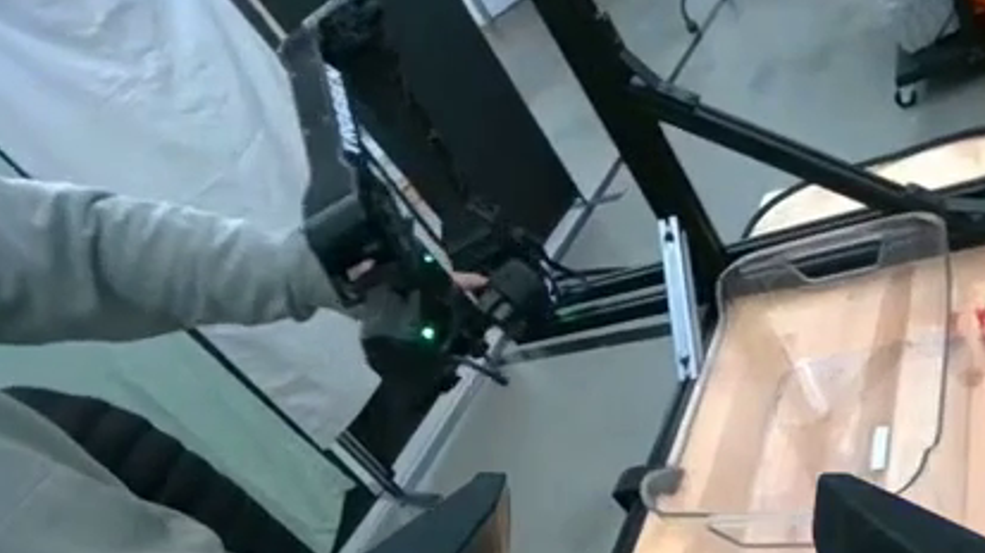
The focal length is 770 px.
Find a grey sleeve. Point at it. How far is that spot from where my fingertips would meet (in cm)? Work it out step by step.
Where the fingertips would meet: pixel (662, 501), depth ≈ 10.9 cm
Grey sleeve: pixel (17, 261), depth ≈ 55.6 cm
Forward = object depth − fingertip depth = 55.6 − 10.9 = 44.7 cm
Right of the fingertips ≈ -42.6 cm
Down from the fingertips ≈ -9.9 cm
Straight-line distance = √(forward² + right² + down²) = √(44.7² + (-42.6)² + (-9.9)²) = 62.5 cm
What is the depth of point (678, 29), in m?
4.46
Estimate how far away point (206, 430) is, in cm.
208.1
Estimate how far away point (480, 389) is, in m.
2.85
